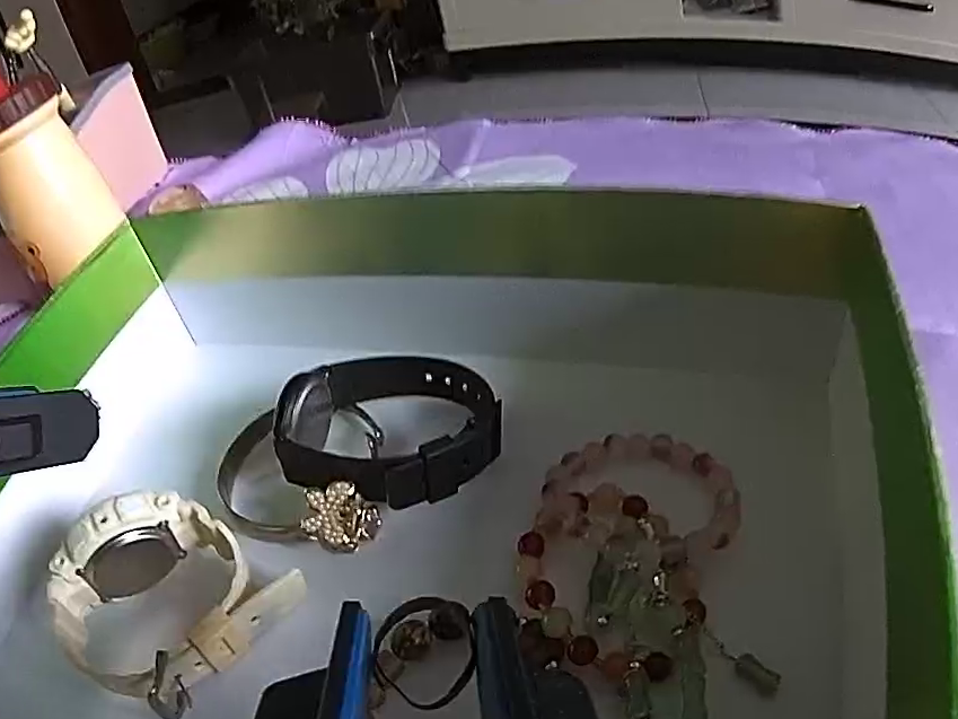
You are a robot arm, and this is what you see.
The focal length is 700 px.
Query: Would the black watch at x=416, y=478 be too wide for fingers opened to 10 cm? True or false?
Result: false
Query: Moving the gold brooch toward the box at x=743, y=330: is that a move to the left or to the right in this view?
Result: right
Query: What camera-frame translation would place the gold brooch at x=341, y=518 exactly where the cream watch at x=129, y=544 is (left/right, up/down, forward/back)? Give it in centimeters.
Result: 6.6 cm to the left; 0.9 cm down; 0.8 cm back
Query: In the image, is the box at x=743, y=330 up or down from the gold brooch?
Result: up
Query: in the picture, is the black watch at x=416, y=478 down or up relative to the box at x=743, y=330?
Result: down
